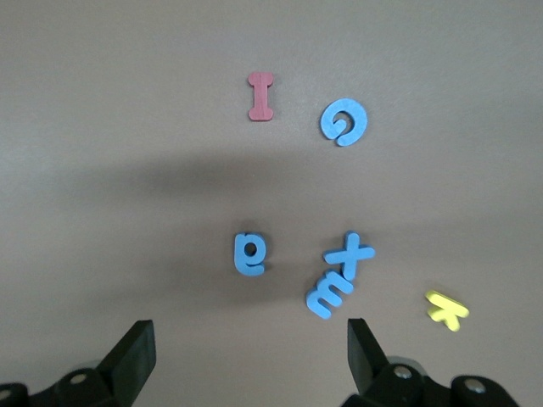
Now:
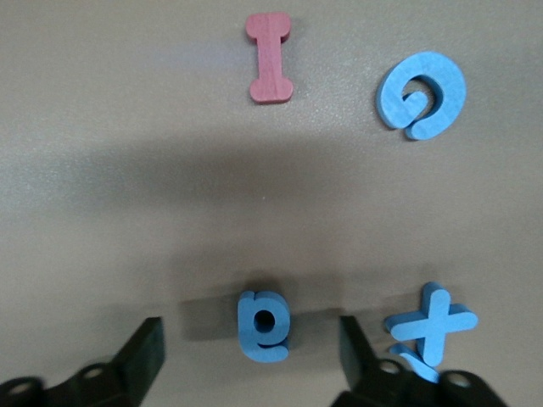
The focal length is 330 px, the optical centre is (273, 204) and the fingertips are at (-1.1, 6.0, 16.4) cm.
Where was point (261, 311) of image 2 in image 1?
[248, 243]
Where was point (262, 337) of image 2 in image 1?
[249, 259]
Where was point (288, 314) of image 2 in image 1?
[265, 245]
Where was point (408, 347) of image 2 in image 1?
[335, 268]
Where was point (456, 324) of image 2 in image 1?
[362, 254]
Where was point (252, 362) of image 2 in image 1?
[242, 276]
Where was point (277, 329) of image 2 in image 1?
[257, 254]
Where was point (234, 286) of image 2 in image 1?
[232, 228]
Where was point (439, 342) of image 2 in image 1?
[353, 265]
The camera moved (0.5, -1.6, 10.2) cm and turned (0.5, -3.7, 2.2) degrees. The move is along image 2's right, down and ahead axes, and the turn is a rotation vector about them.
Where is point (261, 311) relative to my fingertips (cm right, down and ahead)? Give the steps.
Same point in image 1: (248, 243)
Lens distortion: small
Without the rotation = (248, 243) rotated by (-0.5, 3.7, -2.2) degrees = (271, 246)
Parallax in y = 246 − 311 = -65 px
Pixels from centre = 246 − 204 = 42 px
Depth = (focal length × move down − pixels from centre × move ahead) ÷ parallax = (330 × (-1.6) − 42 × 10.2) ÷ (-65) = (-528 − 428.4) ÷ (-65) = -956.4 ÷ (-65) = 14.7 cm
Right of the camera = (x − centre x) × depth ÷ focal length = (261 − 273) × 14.7 ÷ 330 = -0.5 cm
Down from the camera = (y − centre y) × depth ÷ focal length = (311 − 204) × 14.7 ÷ 330 = 4.8 cm
From the fingertips = (right, down, depth) − fingertips = (-0.5, 4.8, 14.7) − (-1.1, 6.0, 16.4) = (0.6, -1.2, -1.7) cm
Would closing now pinch that exact spot? maybe
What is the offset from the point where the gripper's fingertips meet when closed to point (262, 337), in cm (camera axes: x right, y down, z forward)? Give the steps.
Same point in image 1: (249, 259)
Lens distortion: small
Without the rotation = (249, 259) rotated by (-0.5, 3.7, -2.2) degrees = (273, 262)
Parallax in y = 262 − 337 = -75 px
Pixels from centre = 262 − 204 = 58 px
Depth = (focal length × move down − pixels from centre × move ahead) ÷ parallax = (330 × (-1.6) − 58 × 10.2) ÷ (-75) = (-528 − 591.6) ÷ (-75) = -1119.6 ÷ (-75) = 14.9 cm
Right of the camera = (x − centre x) × depth ÷ focal length = (262 − 273) × 14.9 ÷ 330 = -0.5 cm
Down from the camera = (y − centre y) × depth ÷ focal length = (337 − 204) × 14.9 ÷ 330 = 6.0 cm
From the fingertips = (right, down, depth) − fingertips = (-0.5, 6.0, 14.9) − (-1.1, 6.0, 16.4) = (0.6, 0.0, -1.5) cm
Would closing now pinch that exact spot? yes
